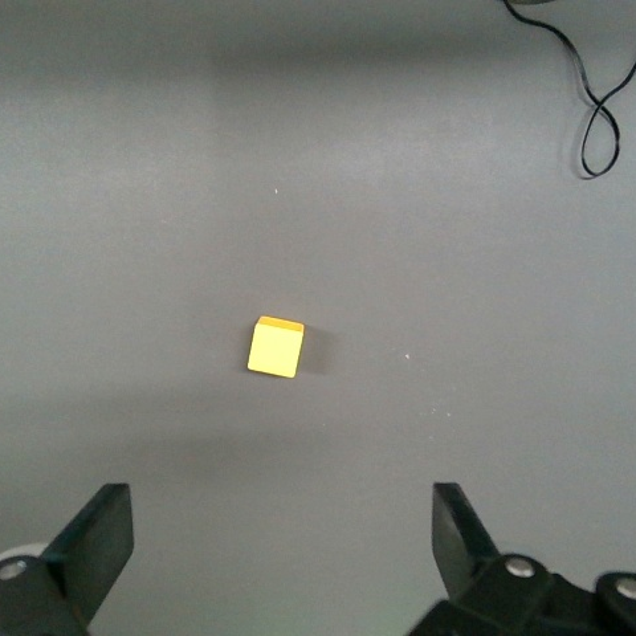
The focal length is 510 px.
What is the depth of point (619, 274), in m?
0.565
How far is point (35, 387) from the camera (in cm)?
60.0
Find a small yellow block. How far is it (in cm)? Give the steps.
Position in the image: (277, 341)
Edges: (271, 374), (281, 319)
Span in the image = √((281 − 271)² + (374 − 319)²) = 56 px
Real span ≈ 5.9 cm
Depth = focal length × real span / span in the image = 510 × 5.9 / 56 = 53.7 cm
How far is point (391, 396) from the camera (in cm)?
59.4
